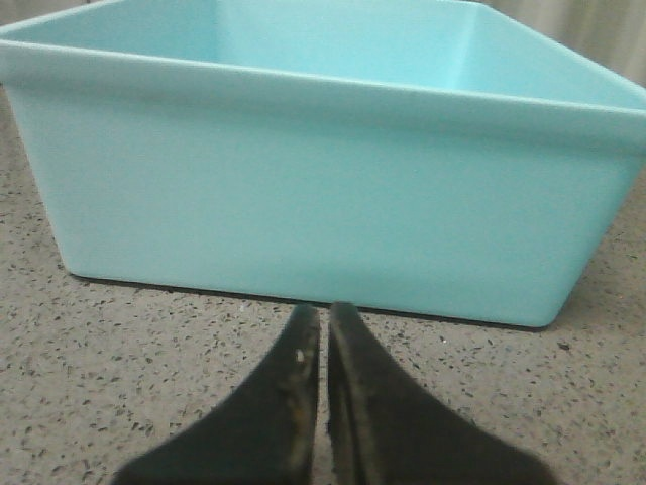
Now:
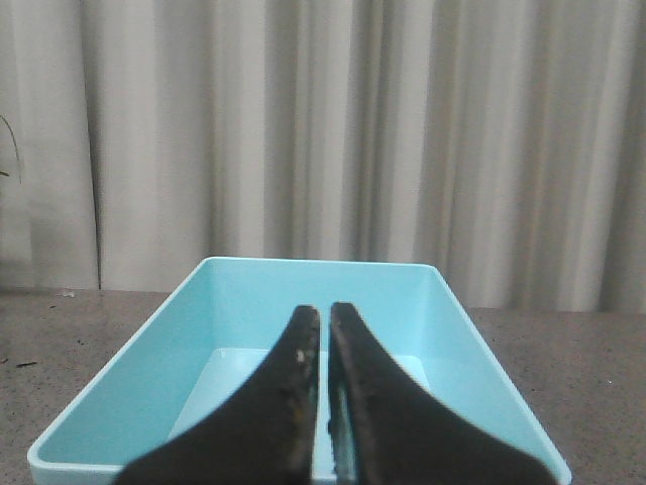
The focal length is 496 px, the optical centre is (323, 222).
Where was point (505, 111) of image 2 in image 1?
out of view
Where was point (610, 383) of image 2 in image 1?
out of view
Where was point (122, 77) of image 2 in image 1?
out of view
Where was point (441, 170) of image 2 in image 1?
out of view
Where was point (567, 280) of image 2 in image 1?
[628, 61]
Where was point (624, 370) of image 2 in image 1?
out of view
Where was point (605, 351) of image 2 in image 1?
out of view
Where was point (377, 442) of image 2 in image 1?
on the gripper
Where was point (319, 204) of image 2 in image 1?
out of view
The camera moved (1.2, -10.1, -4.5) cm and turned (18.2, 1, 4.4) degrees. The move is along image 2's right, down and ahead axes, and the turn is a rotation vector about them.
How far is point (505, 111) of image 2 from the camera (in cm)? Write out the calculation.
Match in image 1: out of view, so can't triangulate
Depth ≈ 64.9 cm
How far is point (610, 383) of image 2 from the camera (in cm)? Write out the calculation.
Match in image 1: out of view, so can't triangulate
Depth ≈ 50.9 cm
